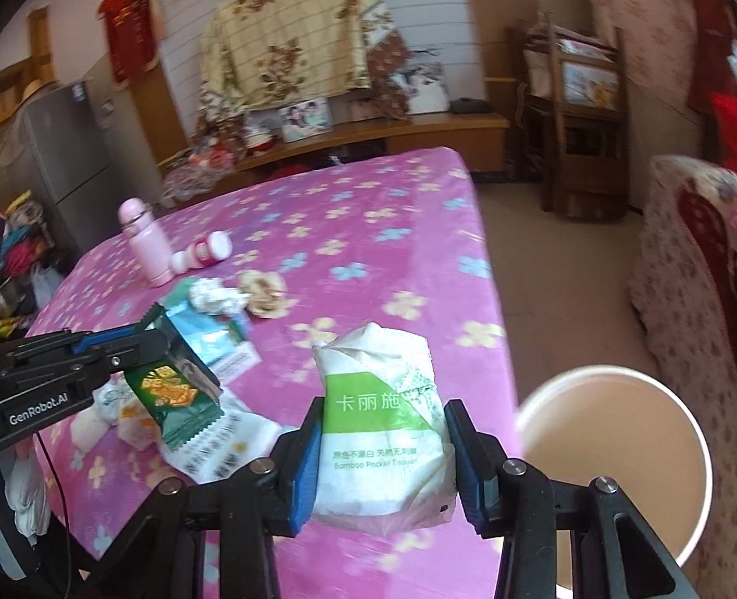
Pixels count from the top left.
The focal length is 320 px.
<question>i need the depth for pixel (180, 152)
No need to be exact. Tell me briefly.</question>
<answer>That's 1663 mm.</answer>
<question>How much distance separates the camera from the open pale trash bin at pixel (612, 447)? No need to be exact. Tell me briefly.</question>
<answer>I'd say 313 mm.</answer>
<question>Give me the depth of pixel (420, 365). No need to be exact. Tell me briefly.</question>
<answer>About 116 mm.</answer>
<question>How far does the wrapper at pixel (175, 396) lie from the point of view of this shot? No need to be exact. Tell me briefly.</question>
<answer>I'd estimate 135 mm.</answer>
